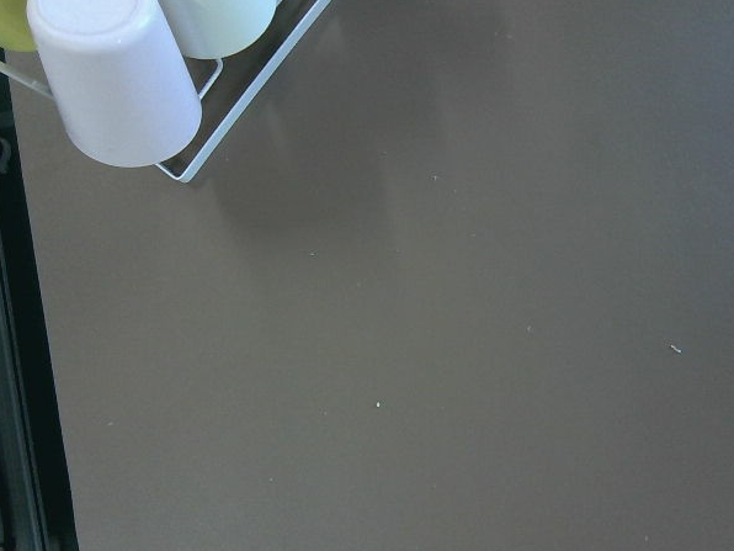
Prompt: Under 30 cm from the camera, point <282, 126>?
Response: no

Prompt: Along the viewing direction, how far away is point <474, 467>? In centimetres, please. Digits only.
Response: 39.7

Prompt: How far does point <282, 126> sit from point <325, 536>? In centimetres, please. Digits only.
Response: 29.5

Prompt: Give me the depth of point <329, 190>. In centimetres, please. Digits only.
Response: 41.0

Prompt: At what distance from the camera does point <325, 536> appear? In centimetres, please. Digits only.
Response: 40.6

Prompt: Tell me the distance from the viewpoint to point <99, 482>. In centimetres, please. Digits only.
Response: 42.2

Prompt: Estimate the camera's range to point <160, 358>. In centimetres, please. Digits only.
Response: 41.9

